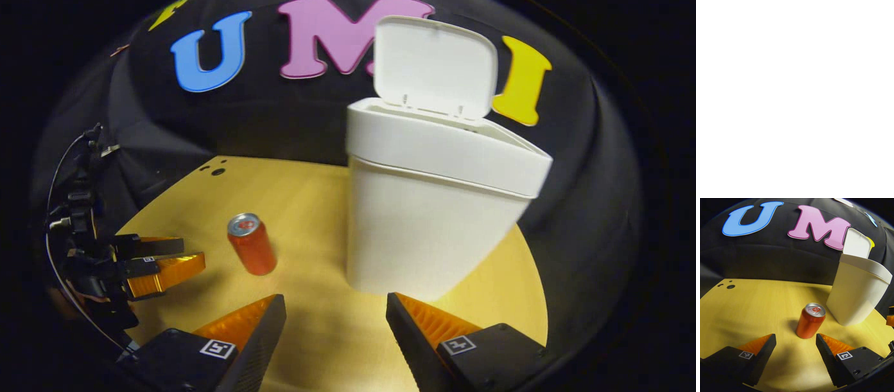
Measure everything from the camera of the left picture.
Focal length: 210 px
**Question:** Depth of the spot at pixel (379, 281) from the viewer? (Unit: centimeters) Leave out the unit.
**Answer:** 27.7

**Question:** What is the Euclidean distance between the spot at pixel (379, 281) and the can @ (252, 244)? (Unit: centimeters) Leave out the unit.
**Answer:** 19.7

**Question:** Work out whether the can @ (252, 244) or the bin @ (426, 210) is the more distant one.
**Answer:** can

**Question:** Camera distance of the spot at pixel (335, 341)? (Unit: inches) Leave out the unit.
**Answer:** 8.9

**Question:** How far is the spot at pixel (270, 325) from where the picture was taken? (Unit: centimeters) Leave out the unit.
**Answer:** 9.5

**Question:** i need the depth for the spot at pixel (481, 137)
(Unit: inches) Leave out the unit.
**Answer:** 5.0

